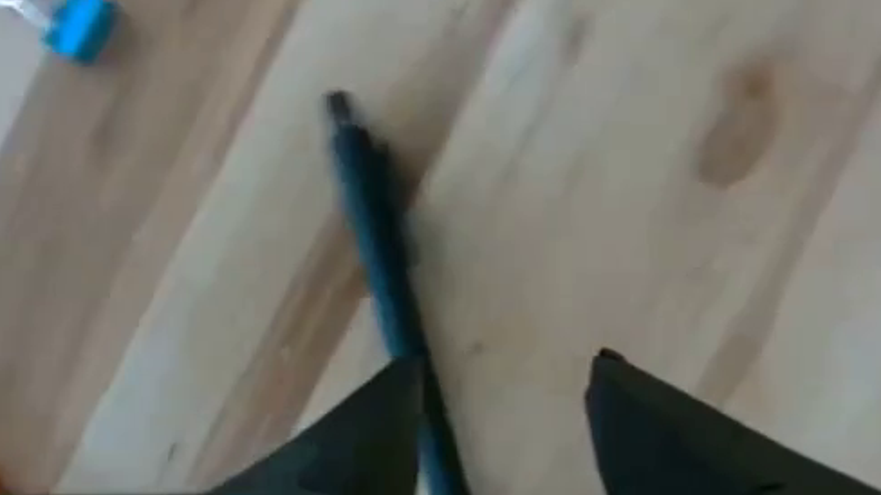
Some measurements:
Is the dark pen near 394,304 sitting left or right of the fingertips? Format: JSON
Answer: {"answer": "left"}
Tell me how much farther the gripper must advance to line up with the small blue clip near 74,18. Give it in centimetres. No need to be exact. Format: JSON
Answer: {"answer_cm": 4}
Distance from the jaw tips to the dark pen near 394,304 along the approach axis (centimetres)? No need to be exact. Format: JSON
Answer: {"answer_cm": 3}
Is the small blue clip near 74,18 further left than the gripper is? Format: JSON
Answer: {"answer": true}
